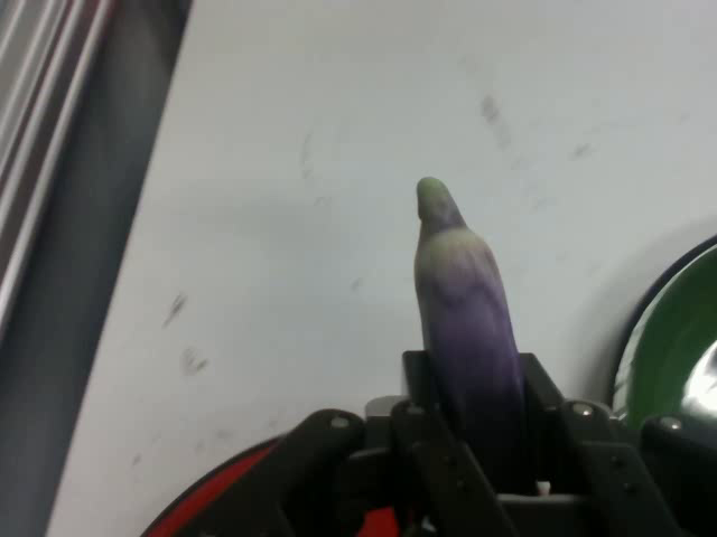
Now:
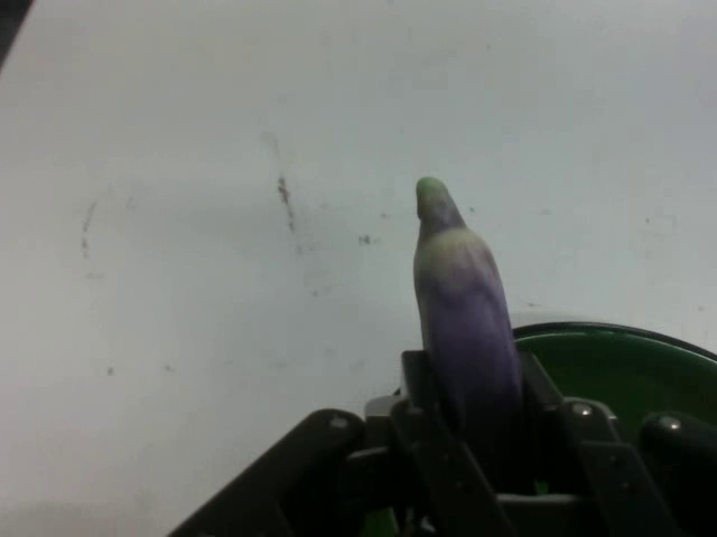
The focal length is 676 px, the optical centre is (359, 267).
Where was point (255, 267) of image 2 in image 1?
[478, 178]
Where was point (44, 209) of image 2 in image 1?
[266, 139]
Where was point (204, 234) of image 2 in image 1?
[422, 151]
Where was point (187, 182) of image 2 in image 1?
[396, 107]
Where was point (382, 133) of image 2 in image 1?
[580, 48]
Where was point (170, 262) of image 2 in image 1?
[395, 178]
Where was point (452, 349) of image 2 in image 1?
moved
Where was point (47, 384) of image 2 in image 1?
[304, 289]
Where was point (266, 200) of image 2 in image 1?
[476, 117]
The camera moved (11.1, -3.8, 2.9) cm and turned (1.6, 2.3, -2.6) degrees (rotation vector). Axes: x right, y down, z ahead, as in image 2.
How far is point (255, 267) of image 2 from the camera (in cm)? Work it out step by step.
Match in image 1: (478, 178)
Lens distortion: small
Without the rotation = (478, 178) rotated by (-1.6, -2.3, 2.6) degrees = (453, 202)
Parallax in x = 453 - 255 = 198 px
Pixels from centre = 453 - 359 = 94 px
Depth = (focal length * move right - pixels from centre * move ahead) / parallax = (676 * 11.1 - 94 * 2.9) / 198 = (7503.6 - 272.6) / 198 = 7231 / 198 = 36.5 cm
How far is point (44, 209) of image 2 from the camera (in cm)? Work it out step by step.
Match in image 1: (266, 139)
Lens distortion: small
Without the rotation = (266, 139) rotated by (-1.6, -2.3, 2.6) degrees = (244, 153)
Parallax in x = 244 - 44 = 200 px
Pixels from centre = 244 - 359 = -115 px
Depth = (focal length * move right - pixels from centre * move ahead) / parallax = (676 * 11.1 - (-115) * 2.9) / 200 = (7503.6 - (-333.5)) / 200 = 7837.1 / 200 = 39.2 cm
